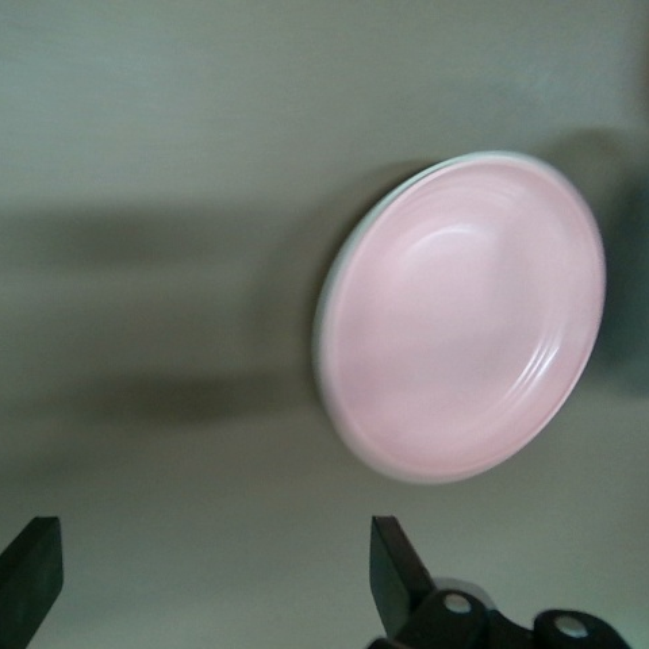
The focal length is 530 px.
> How wide should I open the fingers to get around the pink plate in cm? Leave out the unit.
20.0
> What's the camera's distance to the pink plate in cm? Leave out the unit.
32.7
